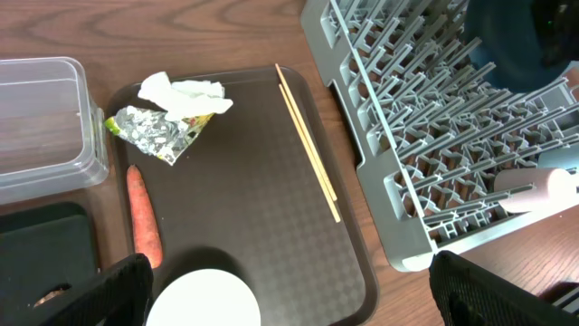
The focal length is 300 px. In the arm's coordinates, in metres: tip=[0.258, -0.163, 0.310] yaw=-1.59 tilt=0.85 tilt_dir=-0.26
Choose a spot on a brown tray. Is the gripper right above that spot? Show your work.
Brown tray: pixel (246, 222)
Spot straight below the gripper: (228, 271)
Offset right in the picture ≈ 0.022 m
Offset up in the picture ≈ 0.063 m
Picture right, in the arm's axes = (cos(yaw), sin(yaw)) = (cos(-1.59), sin(-1.59)) = (-0.019, -1.000)
Picture up, in the arm's axes = (-sin(yaw), cos(yaw)) = (1.000, -0.019)
Move = offset right · picture right + offset up · picture up = 0.022 · (-0.019, -1.000) + 0.063 · (1.000, -0.019) = (0.063, -0.023) m
New position = tip + move = (0.258, -0.163) + (0.063, -0.023) = (0.321, -0.186) m
Distance to move = √(0.063² + (-0.023)²) = 0.067 m
Lined up (within 0.02 m)? 0.067 ≥ 0.02, so no
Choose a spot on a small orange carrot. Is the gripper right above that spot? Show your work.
Small orange carrot: pixel (146, 231)
Spot straight below the gripper: (228, 271)
Offset right in the picture ≈ -0.099 m
Offset up in the picture ≈ 0.043 m
Picture right, in the arm's axes = (cos(yaw), sin(yaw)) = (cos(-1.59), sin(-1.59)) = (-0.019, -1.000)
Picture up, in the arm's axes = (-sin(yaw), cos(yaw)) = (1.000, -0.019)
Move = offset right · picture right + offset up · picture up = -0.099 · (-0.019, -1.000) + 0.043 · (1.000, -0.019) = (0.045, 0.098) m
New position = tip + move = (0.258, -0.163) + (0.045, 0.098) = (0.303, -0.065) m
Distance to move = √(0.045² + 0.098²) = 0.108 m
Lined up (within 0.02 m)? 0.108 ≥ 0.02, so no
